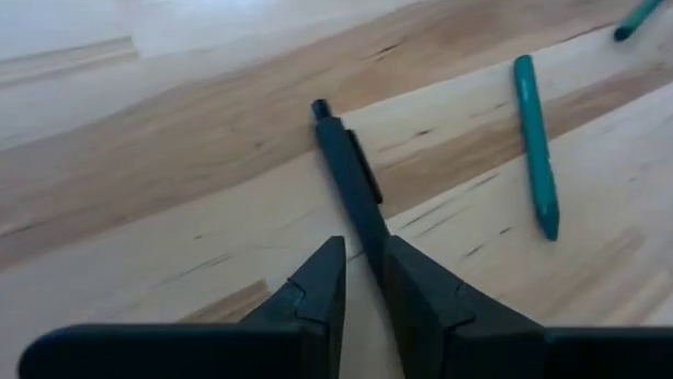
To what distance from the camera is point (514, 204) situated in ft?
0.455

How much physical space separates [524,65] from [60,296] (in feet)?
0.632

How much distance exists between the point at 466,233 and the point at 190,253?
9.4 centimetres

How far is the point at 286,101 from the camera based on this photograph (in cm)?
13.0

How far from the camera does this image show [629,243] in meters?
0.146

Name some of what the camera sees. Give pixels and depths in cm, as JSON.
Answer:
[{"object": "dark pen", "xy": [350, 174], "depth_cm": 11.9}]

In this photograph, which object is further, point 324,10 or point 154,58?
point 324,10

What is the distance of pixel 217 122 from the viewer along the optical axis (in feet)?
0.397

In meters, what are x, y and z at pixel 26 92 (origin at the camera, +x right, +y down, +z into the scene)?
(-0.096, -0.030, 0.109)

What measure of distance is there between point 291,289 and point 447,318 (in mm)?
30

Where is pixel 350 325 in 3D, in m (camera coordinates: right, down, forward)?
(0.004, 0.042, 0.108)

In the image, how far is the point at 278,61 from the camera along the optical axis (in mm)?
135

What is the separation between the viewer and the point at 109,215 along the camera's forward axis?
0.338ft

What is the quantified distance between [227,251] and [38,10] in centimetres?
10.5

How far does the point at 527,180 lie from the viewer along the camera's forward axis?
14.4 centimetres

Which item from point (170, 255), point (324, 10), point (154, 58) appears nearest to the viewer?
point (170, 255)

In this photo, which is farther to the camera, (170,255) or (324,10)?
(324,10)

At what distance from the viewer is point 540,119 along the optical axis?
0.498 ft
